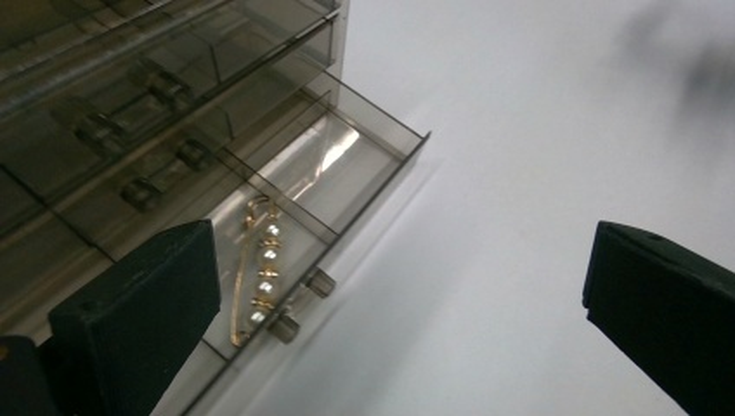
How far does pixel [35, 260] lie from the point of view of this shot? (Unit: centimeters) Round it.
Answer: 13 centimeters
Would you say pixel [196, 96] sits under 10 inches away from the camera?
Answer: yes
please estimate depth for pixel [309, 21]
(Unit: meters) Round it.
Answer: 0.17 meters
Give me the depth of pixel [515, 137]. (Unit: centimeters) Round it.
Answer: 26 centimeters
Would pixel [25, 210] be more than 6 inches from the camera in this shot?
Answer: no
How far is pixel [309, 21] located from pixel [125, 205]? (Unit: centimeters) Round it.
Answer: 11 centimeters
